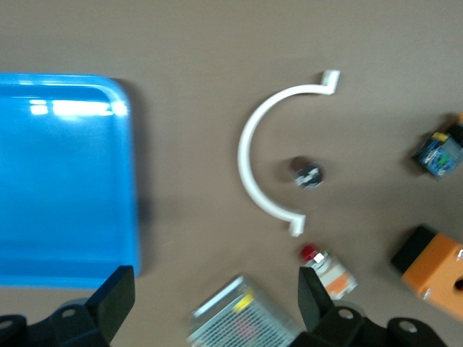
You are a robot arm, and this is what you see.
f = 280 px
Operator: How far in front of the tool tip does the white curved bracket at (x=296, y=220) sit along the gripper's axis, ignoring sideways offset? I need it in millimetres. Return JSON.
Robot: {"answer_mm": 181}
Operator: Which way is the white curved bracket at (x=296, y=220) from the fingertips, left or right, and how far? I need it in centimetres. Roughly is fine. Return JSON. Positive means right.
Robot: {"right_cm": 9}
